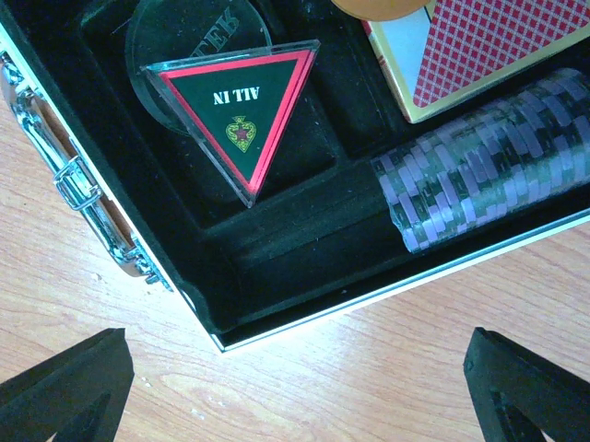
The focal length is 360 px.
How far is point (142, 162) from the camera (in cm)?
15.4
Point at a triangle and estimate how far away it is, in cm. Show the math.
Location: (241, 110)
Endpoints: (194, 138), (316, 40)
Size in the image = √((316 - 194)² + (138 - 40)²) = 156 px
Actual size ≈ 6.1 cm
Depth = focal length × actual size / size in the image = 360 × 6.1 / 156 = 14.1 cm
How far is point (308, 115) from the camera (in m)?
0.15
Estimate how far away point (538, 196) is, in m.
0.12
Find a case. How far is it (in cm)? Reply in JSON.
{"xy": [303, 317], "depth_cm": 15.6}
